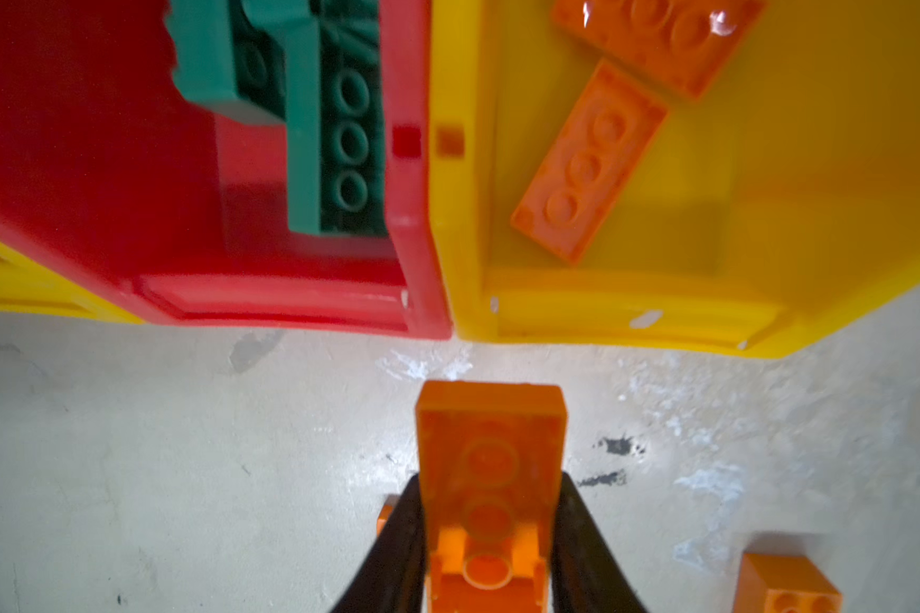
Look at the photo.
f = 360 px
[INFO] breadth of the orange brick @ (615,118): 1.2 inches
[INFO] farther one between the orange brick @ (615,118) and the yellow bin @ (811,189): the orange brick
